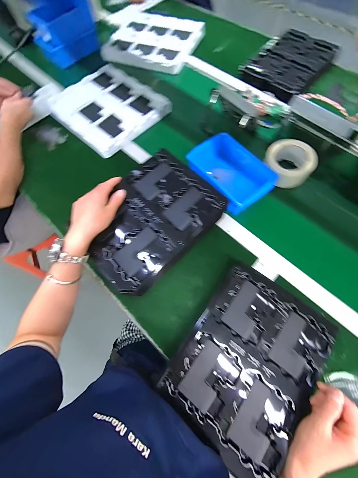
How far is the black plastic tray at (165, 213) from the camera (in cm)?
40.6
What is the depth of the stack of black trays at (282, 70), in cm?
64.8
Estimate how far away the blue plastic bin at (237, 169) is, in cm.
48.9
